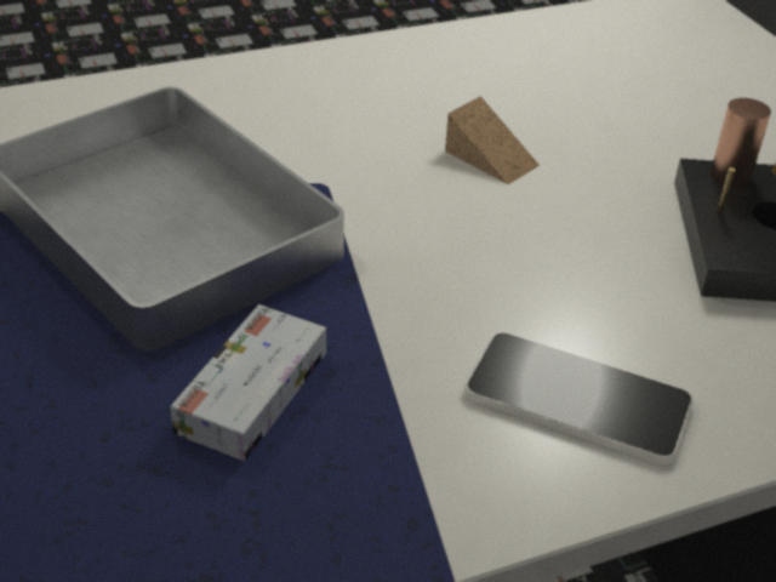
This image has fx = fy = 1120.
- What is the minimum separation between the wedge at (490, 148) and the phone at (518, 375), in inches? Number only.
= 8
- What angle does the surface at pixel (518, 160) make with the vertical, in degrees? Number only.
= 62
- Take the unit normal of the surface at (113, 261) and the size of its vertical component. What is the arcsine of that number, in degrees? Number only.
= 90
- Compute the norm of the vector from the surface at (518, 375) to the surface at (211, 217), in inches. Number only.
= 12
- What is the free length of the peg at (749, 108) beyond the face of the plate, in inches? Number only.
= 3
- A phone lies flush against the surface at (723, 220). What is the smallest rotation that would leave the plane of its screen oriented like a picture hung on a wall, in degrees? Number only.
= 89
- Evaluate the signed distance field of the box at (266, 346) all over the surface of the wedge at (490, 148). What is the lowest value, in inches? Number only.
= 11
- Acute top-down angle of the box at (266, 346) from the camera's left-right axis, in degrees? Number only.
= 65
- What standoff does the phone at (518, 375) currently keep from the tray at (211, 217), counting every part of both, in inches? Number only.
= 6
